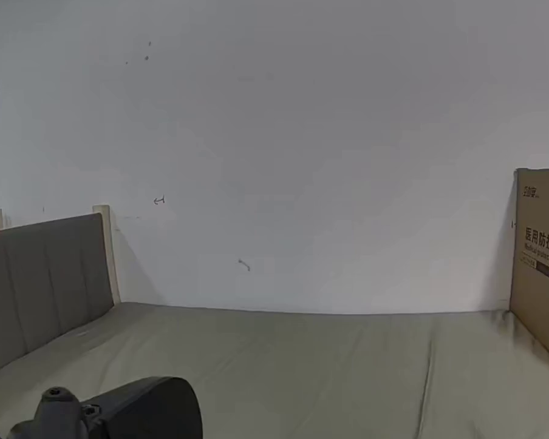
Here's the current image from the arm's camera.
Query: Which object, the point at (539,298) or the point at (460,178), has more distance to the camera?
Result: point at (460,178)
Query: Which object, the point at (433,136) or the point at (117,366), has more distance to the camera?
Result: point at (433,136)
Query: Which object, the point at (211,278) or the point at (337,30), has more distance to the camera?
Result: point at (211,278)
Query: Camera distance of the point at (351,1), in centimeters? Roughly is fine. Leave out the unit.
Result: 101
